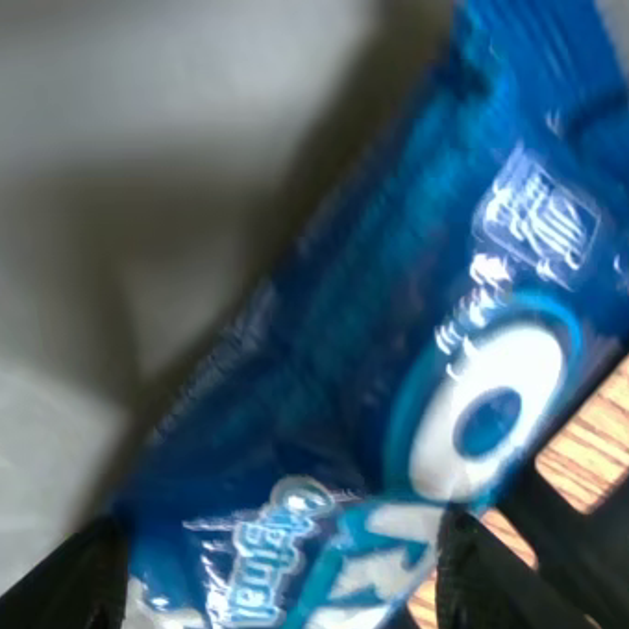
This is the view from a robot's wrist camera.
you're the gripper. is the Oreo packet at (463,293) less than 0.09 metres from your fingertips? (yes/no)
yes

